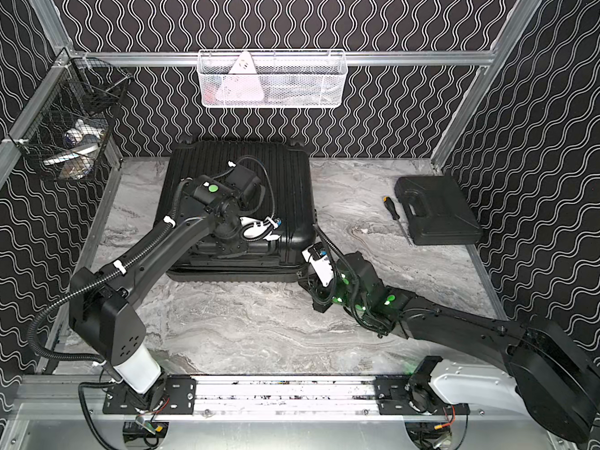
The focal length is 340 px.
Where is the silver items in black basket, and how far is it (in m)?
(81, 142), 0.872 m
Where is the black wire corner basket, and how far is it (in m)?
(65, 135), 0.856 m
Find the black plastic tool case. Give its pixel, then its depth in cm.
(436, 209), 102.0 cm
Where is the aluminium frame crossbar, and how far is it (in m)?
(78, 57), 0.928 m
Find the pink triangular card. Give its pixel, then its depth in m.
(242, 84), 0.885 m
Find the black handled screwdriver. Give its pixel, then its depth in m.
(390, 204), 1.082 m
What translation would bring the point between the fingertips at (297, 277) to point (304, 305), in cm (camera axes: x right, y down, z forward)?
2.3, 9.0, 5.9
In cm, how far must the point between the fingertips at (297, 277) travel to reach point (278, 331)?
14.8
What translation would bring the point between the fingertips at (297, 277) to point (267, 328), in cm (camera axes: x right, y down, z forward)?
-7.6, 13.5, 2.1
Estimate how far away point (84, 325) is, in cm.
46.5
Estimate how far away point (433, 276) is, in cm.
94.6
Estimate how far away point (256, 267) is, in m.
0.828
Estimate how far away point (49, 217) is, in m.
0.880
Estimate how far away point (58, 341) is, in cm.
86.2
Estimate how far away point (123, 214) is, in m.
1.076
